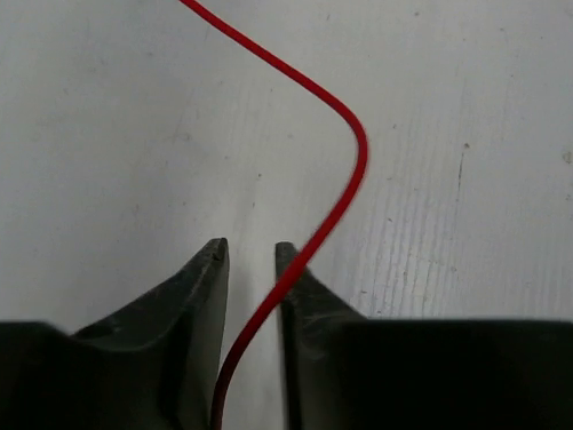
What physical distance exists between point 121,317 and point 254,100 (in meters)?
0.147

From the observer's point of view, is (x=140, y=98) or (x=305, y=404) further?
(x=140, y=98)

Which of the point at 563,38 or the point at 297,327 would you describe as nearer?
the point at 297,327

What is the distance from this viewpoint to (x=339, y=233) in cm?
20.0

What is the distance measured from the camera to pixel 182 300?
94 mm

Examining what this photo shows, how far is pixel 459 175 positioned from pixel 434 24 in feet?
0.257

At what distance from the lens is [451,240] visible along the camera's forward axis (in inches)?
7.95

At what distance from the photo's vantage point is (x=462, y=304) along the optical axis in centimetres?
19.7

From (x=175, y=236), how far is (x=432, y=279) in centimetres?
11.4

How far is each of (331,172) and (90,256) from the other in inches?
4.44

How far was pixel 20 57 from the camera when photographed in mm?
208

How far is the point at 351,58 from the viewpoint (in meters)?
0.217

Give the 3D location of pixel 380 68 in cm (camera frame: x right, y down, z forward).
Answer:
(4.5, -7.1, 21.7)

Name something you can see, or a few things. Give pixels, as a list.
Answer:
- cord [363,151]

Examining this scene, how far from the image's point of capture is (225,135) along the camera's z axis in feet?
0.677

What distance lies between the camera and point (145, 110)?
20.6cm

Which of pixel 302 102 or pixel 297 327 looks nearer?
pixel 297 327

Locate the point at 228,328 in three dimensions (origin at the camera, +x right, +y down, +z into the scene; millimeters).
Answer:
(-25, 48, 190)
